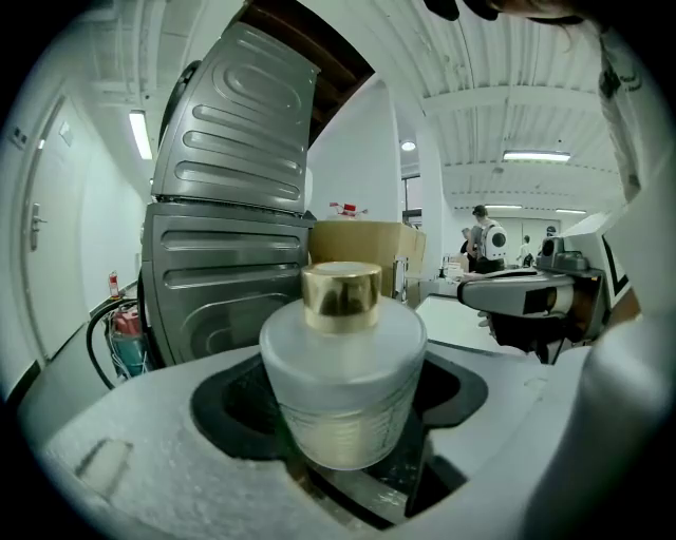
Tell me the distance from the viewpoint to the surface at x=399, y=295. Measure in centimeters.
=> 54.7 centimeters
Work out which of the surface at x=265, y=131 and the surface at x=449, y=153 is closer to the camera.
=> The surface at x=265, y=131
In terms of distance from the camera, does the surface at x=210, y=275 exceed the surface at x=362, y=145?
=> No
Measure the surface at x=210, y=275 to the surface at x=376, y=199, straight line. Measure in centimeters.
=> 117.6 centimeters
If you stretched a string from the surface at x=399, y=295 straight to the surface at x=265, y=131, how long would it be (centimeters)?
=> 71.7 centimeters
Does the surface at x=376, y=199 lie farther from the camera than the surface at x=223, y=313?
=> Yes
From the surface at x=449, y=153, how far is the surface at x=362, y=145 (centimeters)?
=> 220.9 centimeters
